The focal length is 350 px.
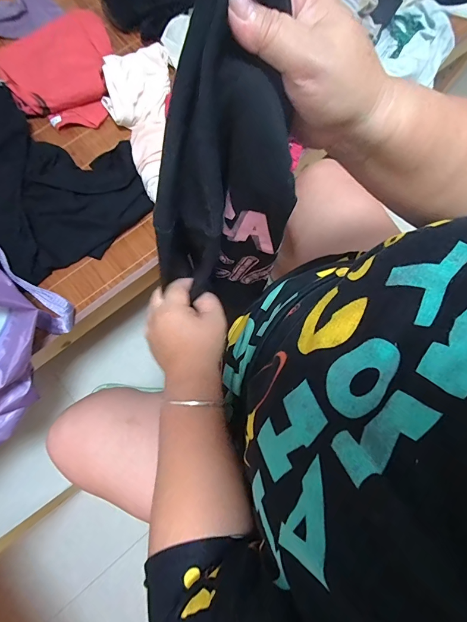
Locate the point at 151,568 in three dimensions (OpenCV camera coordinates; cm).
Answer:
(-6.5, 20.6, 28.5)

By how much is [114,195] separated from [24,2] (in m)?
0.559

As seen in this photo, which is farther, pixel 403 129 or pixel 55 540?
pixel 55 540

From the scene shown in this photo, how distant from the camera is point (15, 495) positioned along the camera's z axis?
3.237 ft

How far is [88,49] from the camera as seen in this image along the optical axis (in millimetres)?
723

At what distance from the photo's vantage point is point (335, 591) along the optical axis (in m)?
0.155

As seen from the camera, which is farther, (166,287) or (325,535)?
(166,287)

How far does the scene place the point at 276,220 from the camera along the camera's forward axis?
10.53 inches

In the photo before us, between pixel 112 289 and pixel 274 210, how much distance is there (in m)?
0.472

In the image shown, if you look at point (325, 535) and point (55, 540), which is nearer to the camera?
point (325, 535)

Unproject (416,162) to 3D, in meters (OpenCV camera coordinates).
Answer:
(0.128, -0.105, 0.244)

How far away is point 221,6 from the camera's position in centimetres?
16.8

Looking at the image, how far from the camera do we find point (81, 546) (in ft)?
3.482

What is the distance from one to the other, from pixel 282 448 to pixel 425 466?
0.235ft

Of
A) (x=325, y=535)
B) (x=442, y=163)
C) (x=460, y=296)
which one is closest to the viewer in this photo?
(x=325, y=535)

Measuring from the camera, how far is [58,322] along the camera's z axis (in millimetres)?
611

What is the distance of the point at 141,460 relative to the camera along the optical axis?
46.1 centimetres

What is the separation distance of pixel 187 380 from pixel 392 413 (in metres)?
0.195

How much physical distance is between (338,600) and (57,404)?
106.2 cm

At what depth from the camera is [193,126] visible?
0.217 meters

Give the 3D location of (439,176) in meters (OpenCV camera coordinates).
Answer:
(0.153, -0.100, 0.258)

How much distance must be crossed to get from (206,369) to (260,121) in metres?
0.218

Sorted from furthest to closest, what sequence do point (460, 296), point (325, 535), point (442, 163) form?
point (442, 163), point (460, 296), point (325, 535)
